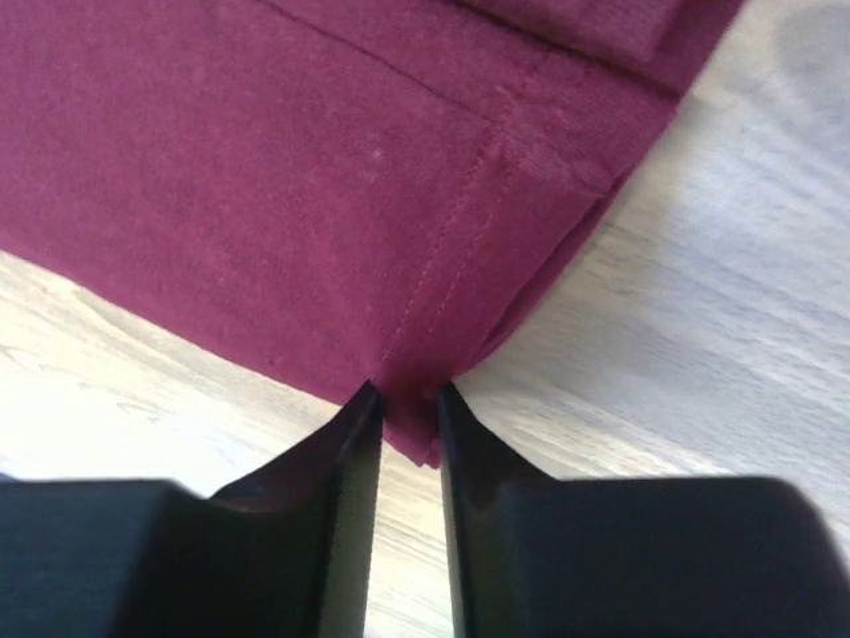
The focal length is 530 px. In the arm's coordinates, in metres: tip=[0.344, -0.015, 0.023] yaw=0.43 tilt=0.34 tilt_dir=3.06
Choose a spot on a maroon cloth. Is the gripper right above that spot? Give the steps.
Maroon cloth: at (338, 192)
Where the gripper would land: (409, 390)
Offset right in the image ≈ -0.014 m
Offset up in the image ≈ 0.059 m
Image right, in the arm's axes = (cos(yaw), sin(yaw)) = (cos(0.43), sin(0.43)) = (0.909, 0.417)
Image up, in the arm's axes = (-sin(yaw), cos(yaw)) = (-0.417, 0.909)
Move = offset right × image right + offset up × image up = -0.014 × (0.909, 0.417) + 0.059 × (-0.417, 0.909) = (-0.037, 0.048) m
Goal = tip + move = (0.344, -0.015) + (-0.037, 0.048) = (0.307, 0.033) m
Length of the move = √((-0.037)² + 0.048²) = 0.061 m
Lined up (within 0.02 m)? 0.061 ≥ 0.02, so no
